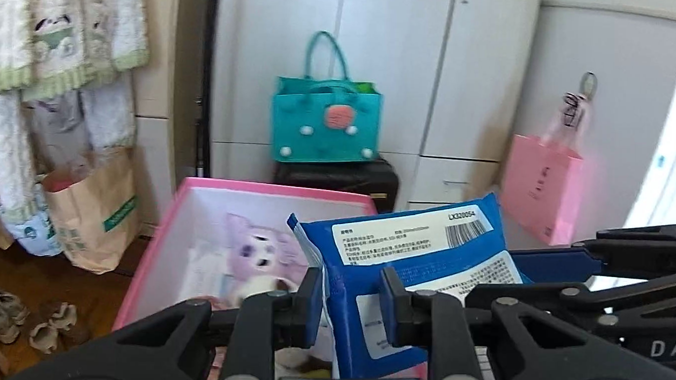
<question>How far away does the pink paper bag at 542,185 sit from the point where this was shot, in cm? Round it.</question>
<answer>approx. 101 cm</answer>
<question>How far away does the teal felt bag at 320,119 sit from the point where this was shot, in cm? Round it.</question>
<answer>approx. 97 cm</answer>
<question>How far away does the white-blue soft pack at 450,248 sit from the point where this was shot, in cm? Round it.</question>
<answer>approx. 19 cm</answer>
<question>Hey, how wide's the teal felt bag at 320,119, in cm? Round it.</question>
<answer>approx. 29 cm</answer>
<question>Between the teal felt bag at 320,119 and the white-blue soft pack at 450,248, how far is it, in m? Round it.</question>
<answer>approx. 0.82 m</answer>
